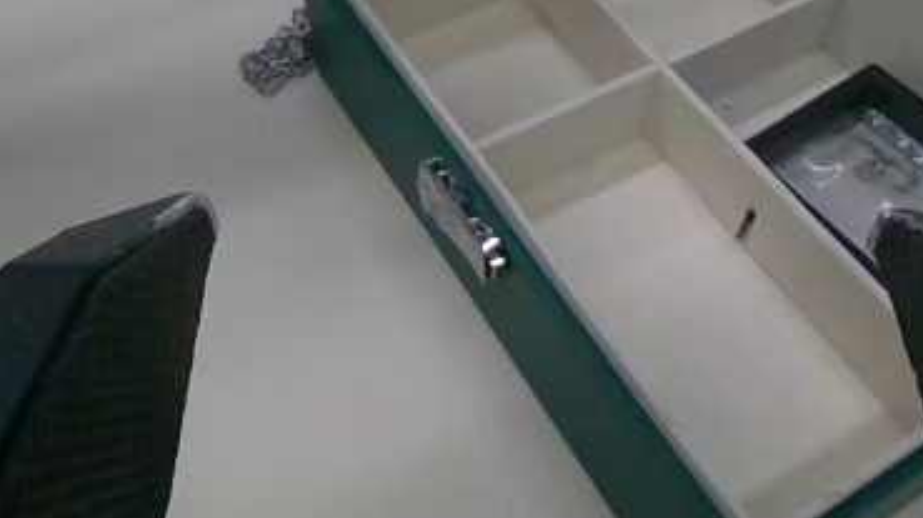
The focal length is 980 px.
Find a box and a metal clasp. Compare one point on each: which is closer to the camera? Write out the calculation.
Box: at (559, 46), depth ≈ 34.9 cm
Metal clasp: at (448, 206), depth ≈ 25.5 cm
Comparison: 25.5 < 34.9
Closer: metal clasp
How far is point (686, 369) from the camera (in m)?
0.278
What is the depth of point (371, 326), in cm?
29.1
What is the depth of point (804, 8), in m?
0.321
